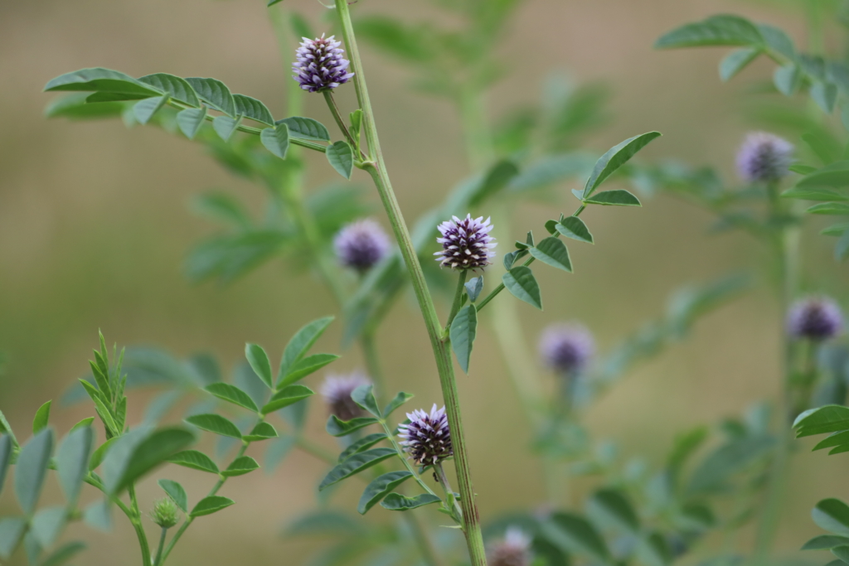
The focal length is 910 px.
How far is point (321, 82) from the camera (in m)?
0.353
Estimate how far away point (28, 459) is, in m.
0.305
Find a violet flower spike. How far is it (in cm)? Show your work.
Pixel: (465, 243)
Edges: (434, 253), (491, 236)
Apparent size = √((491 − 434)² + (253 − 236)²) = 59 px
Actual size ≈ 2.3 cm
Distance from the camera = focal length × actual size ÷ apparent size = 910 × 2.3 ÷ 59 = 35.5 cm
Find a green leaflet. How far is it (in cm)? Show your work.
Pixel: (463, 334)
Edges: (463, 370), (466, 305)
Apparent size = √((466 − 463)² + (370 − 305)²) = 65 px
Actual size ≈ 2.4 cm
Distance from the camera = focal length × actual size ÷ apparent size = 910 × 2.4 ÷ 65 = 33.6 cm
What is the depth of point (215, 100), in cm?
37.0
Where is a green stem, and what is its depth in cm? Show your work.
Pixel: (339, 118)
Edges: (324, 91), (355, 150)
Apparent size = √((355 − 324)² + (150 − 91)²) = 67 px
Actual size ≈ 2.6 cm
Distance from the camera = focal length × actual size ÷ apparent size = 910 × 2.6 ÷ 67 = 35.3 cm
